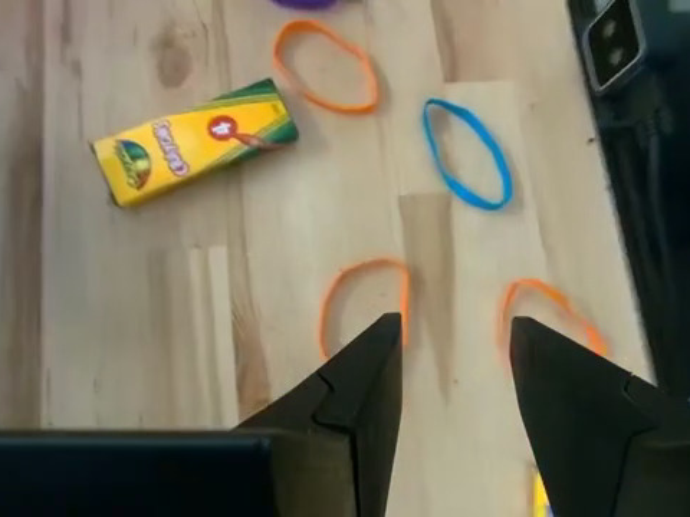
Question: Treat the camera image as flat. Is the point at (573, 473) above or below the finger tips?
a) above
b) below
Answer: b

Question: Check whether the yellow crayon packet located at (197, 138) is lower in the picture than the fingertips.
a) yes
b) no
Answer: b

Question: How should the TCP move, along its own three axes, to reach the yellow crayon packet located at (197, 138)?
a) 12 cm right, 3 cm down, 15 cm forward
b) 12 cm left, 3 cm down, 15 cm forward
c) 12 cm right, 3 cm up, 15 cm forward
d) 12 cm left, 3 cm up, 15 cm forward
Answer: d

